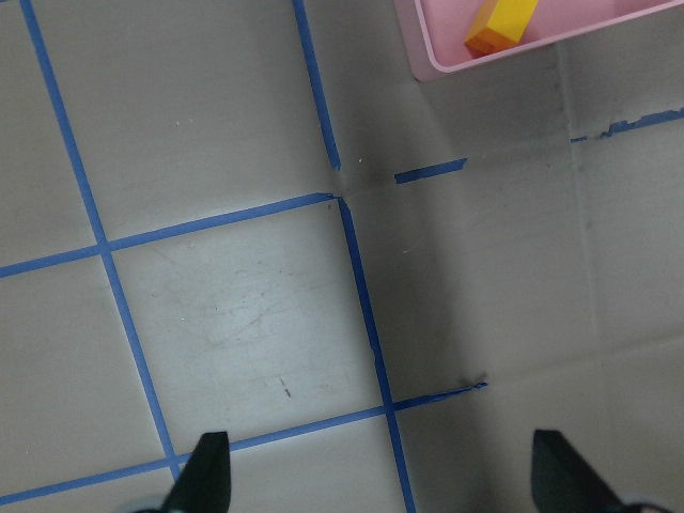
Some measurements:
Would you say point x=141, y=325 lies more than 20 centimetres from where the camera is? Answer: Yes
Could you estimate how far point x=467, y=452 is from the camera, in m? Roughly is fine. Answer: 0.56 metres from the camera.
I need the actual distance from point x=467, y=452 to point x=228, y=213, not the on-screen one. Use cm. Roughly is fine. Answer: Close to 37 centimetres.
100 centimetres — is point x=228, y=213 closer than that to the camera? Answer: Yes
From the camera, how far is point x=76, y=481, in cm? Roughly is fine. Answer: The camera is 54 centimetres from point x=76, y=481.
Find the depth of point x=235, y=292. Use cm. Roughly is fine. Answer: Roughly 51 centimetres.
